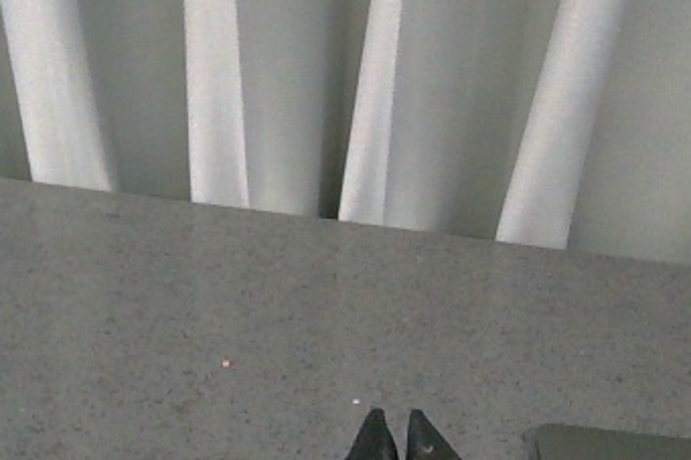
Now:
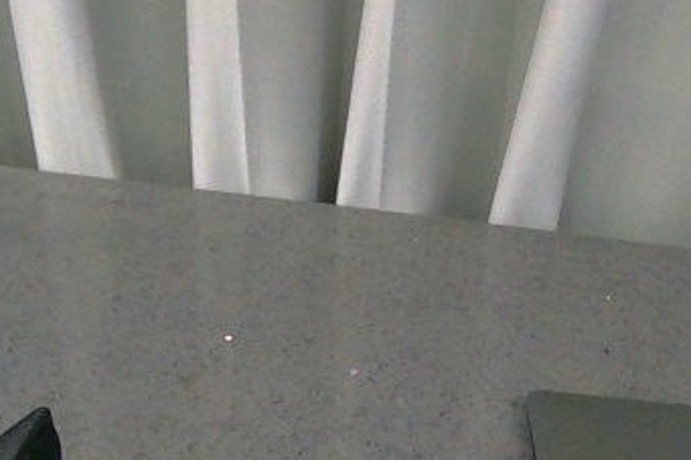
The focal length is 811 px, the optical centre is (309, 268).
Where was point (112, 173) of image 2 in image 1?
[107, 184]
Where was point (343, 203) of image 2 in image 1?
[345, 218]
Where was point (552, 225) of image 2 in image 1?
[561, 243]
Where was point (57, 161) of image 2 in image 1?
[51, 171]
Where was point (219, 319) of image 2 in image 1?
[216, 342]
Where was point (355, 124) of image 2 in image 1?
[359, 138]
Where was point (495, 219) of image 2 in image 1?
[502, 237]
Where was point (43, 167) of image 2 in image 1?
[36, 178]
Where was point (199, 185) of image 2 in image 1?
[197, 198]
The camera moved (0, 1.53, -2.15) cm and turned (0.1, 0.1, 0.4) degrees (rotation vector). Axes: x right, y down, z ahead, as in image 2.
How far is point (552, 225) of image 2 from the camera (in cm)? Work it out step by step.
In image 1: (561, 243)
Lens distortion: small
Corrected for the turn = (561, 243) rotated by (-0.1, -0.1, -0.4) degrees = (559, 243)
Disparity in y = 243 - 225 = 18 px
Pixels from centre = 243 - 268 = -25 px
Depth = (focal length × move down - pixels from centre × move ahead) / disparity = (811 × 1.53 - (-25) × (-2.15)) / 18 = (1240.83 - 53.75) / 18 = 1187.08 / 18 = 65.9 cm
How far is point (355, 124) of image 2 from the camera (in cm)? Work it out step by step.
In image 1: (359, 138)
Lens distortion: small
Corrected for the turn = (359, 138) rotated by (-0.1, -0.1, -0.4) degrees = (357, 139)
Disparity in y = 139 - 124 = 15 px
Pixels from centre = 139 - 268 = -129 px
Depth = (focal length × move down - pixels from centre × move ahead) / disparity = (811 × 1.53 - (-129) × (-2.15)) / 15 = (1240.83 - 277.35) / 15 = 963.48 / 15 = 64.2 cm
